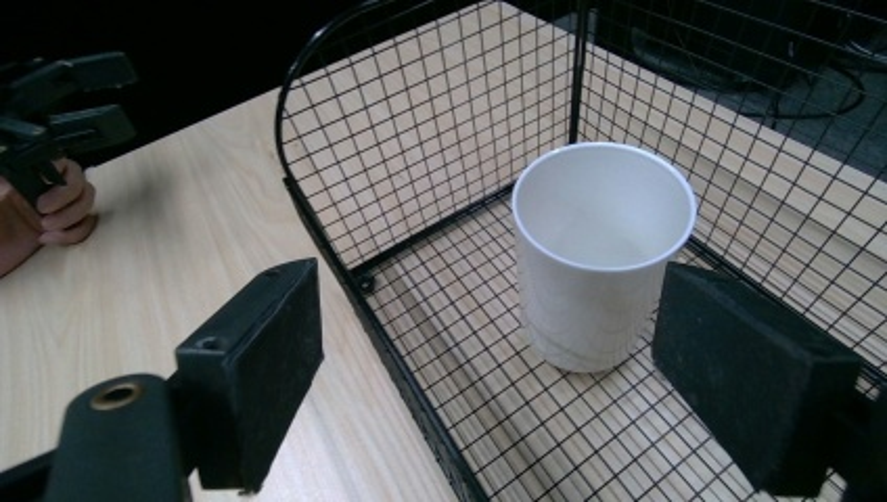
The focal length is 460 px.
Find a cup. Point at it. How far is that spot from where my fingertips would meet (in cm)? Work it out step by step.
Where the fingertips would meet: at (478, 277), depth ≈ 11.2 cm
Cup: at (601, 252), depth ≈ 25.0 cm
Ahead = object depth - fingertip depth = 25.0 - 11.2 = 13.8 cm
Right of the fingertips ≈ 7.8 cm
Down from the fingertips ≈ -0.6 cm
Straight-line distance = √(ahead² + right² + down²) = √(13.8² + 7.8² + (-0.6)²) = 15.9 cm
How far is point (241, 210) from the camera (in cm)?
38.5
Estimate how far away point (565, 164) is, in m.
0.22
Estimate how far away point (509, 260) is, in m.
0.31
